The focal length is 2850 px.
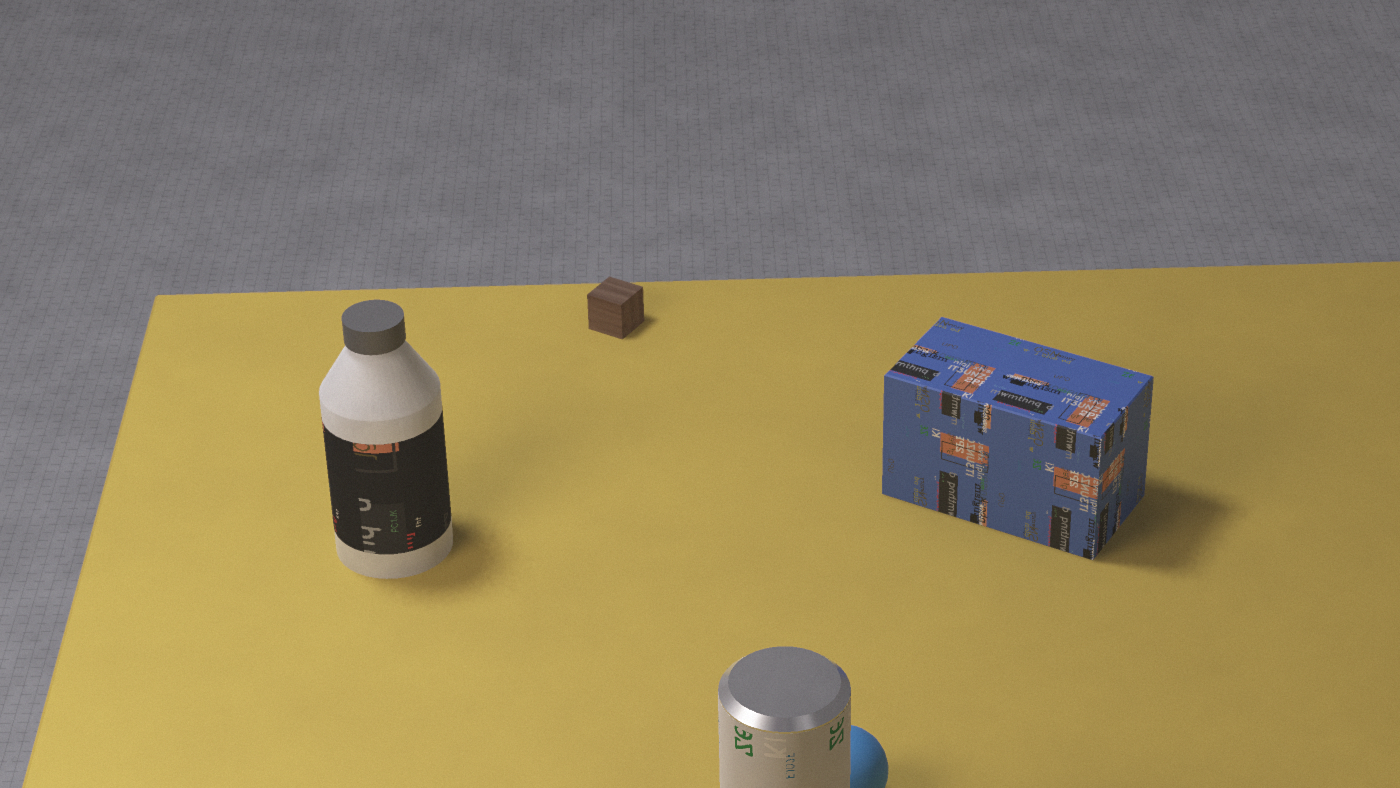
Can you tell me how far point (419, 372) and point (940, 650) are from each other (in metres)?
0.285

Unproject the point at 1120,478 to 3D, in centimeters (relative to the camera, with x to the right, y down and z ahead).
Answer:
(21.0, 4.2, 142.4)

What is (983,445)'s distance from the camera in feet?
4.664

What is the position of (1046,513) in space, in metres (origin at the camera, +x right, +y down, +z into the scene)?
(0.173, 0.060, 1.422)

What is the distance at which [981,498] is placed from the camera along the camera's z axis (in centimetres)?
143.9

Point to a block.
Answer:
[615, 307]

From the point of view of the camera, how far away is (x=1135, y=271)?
5.435 ft

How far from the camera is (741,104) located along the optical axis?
3205 mm

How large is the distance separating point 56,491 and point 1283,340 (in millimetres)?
1360

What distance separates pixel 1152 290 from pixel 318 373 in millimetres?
477

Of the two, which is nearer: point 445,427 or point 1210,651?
point 1210,651

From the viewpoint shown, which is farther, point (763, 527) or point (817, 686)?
point (763, 527)

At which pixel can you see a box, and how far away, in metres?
[1016, 436], 1.408 metres

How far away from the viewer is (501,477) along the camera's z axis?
1493 mm

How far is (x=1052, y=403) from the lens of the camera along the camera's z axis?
4.617ft

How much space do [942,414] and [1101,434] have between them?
85 millimetres

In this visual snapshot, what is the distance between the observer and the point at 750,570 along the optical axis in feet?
4.662

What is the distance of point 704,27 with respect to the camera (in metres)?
3.373

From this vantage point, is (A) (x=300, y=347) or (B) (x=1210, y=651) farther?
(A) (x=300, y=347)
